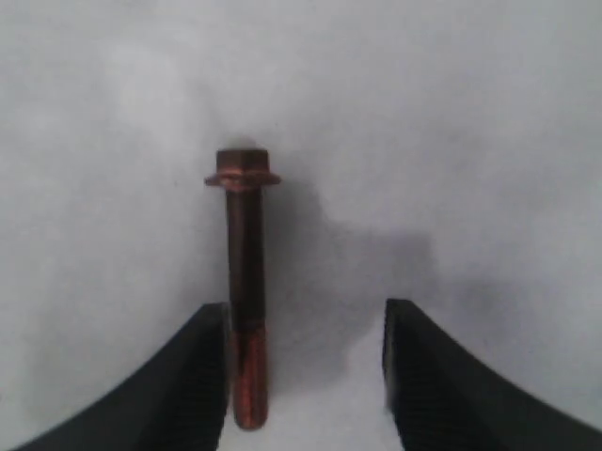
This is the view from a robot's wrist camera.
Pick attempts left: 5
Operator: What's the distance to the copper bolt @ column 247, row 281 from the camera position? In cm, please. Return JSON.
Robot: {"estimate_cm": 12.0}
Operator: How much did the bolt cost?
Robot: The photo can't tell me what the bolt cost.
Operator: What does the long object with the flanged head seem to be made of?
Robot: Metal
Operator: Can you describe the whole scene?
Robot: A reddish-brown bolt with a flanged head lies on a pale grey surface. Two dark gripper fingers reach in from the bottom of the view, and the image is slightly blurry.
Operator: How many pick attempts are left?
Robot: 5 pick attempts
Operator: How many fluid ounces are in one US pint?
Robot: 16 US fluid ounces
